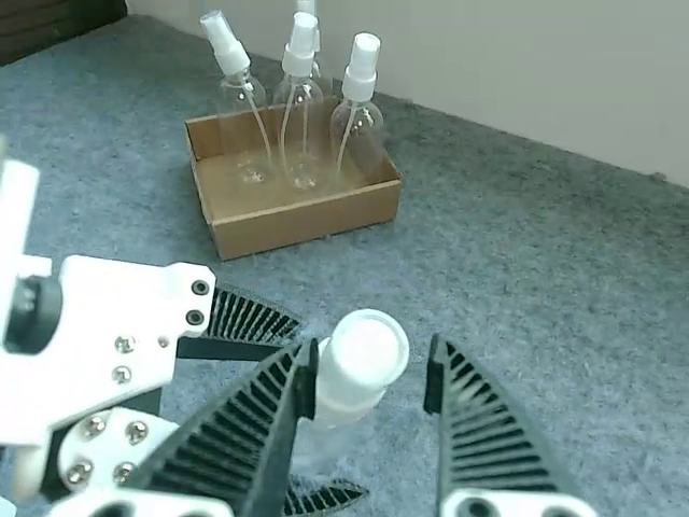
Pixel column 538, row 130 has a depth from the camera of fifty centimetres.
The Euclidean distance from pixel column 420, row 98 to pixel column 450, row 204 measures eighteen centimetres.
From the camera's viewpoint, the farther of pixel column 437, row 38 and pixel column 450, row 204 is pixel column 437, row 38.
Between pixel column 197, row 84 and pixel column 64, row 307, the one that comes first in depth is pixel column 64, row 307.
